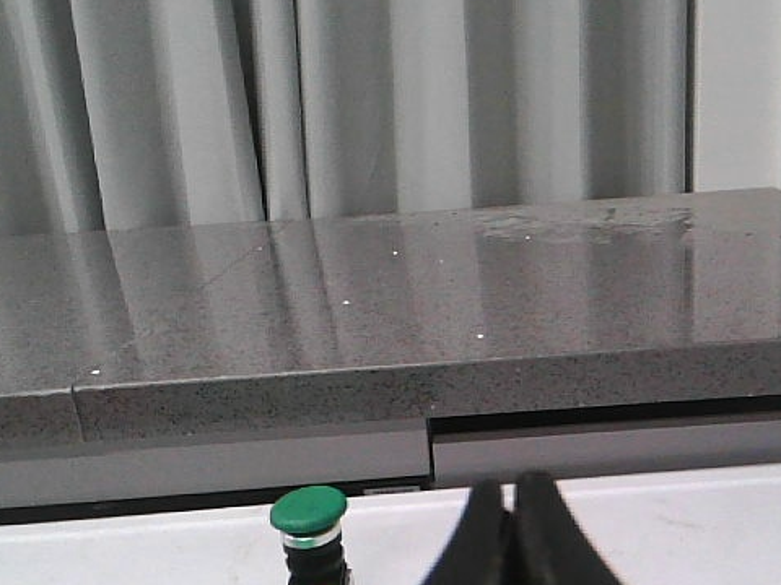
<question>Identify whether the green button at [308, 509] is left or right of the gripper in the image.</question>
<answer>The lateral correction needed for the green button at [308, 509] is to the left.</answer>
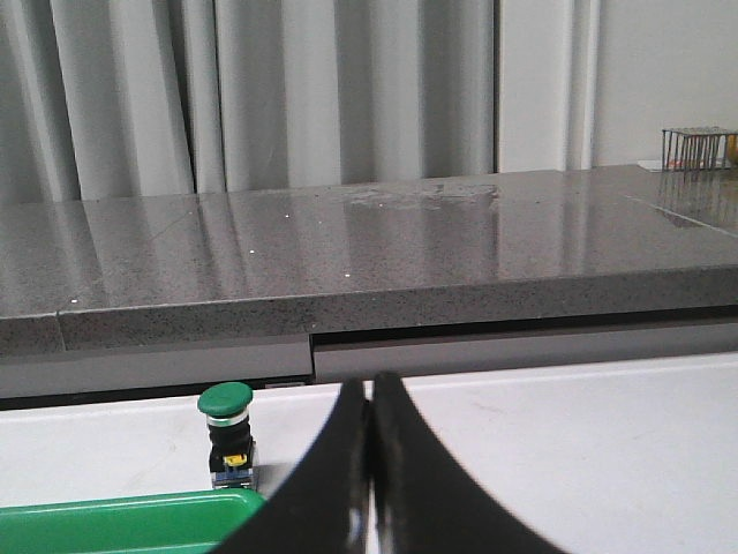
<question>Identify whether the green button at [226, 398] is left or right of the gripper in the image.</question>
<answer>The lateral correction needed for the green button at [226, 398] is to the left.</answer>
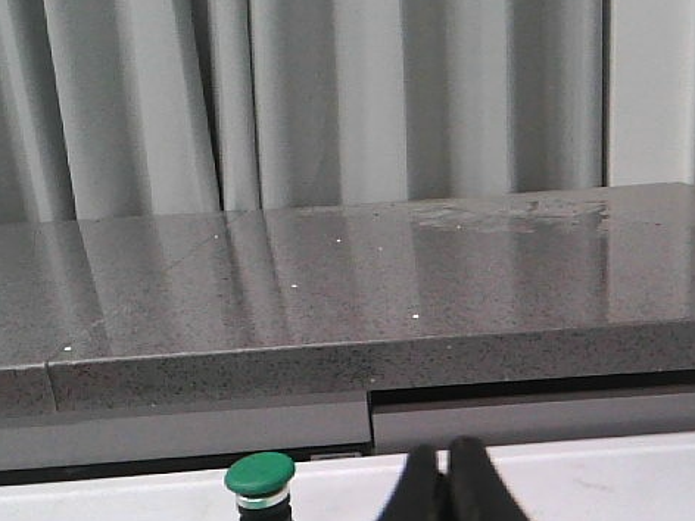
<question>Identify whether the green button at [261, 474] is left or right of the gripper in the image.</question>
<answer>The lateral correction needed for the green button at [261, 474] is to the left.</answer>
